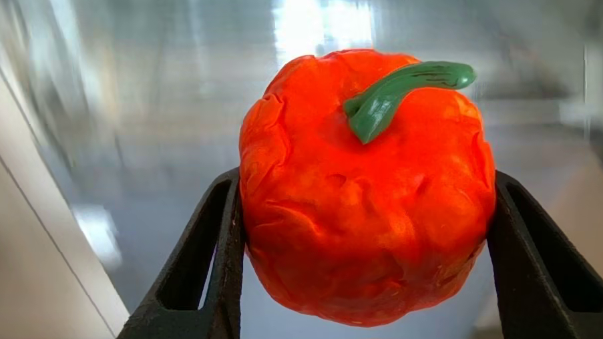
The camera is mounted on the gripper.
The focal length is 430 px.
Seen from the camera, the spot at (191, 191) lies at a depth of 471 mm.
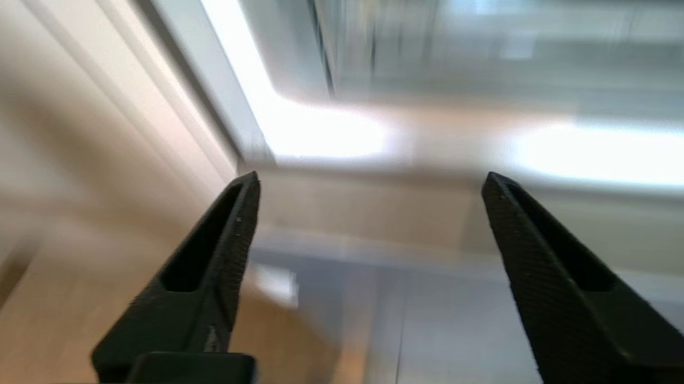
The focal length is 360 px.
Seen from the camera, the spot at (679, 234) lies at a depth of 219 mm.
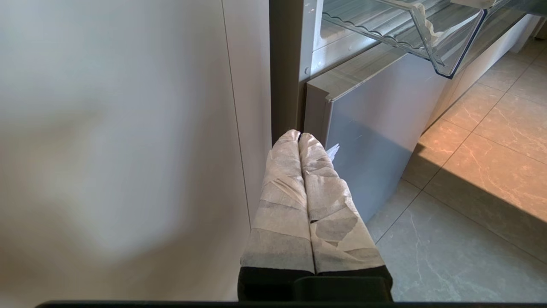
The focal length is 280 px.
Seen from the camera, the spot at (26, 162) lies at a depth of 234 mm.
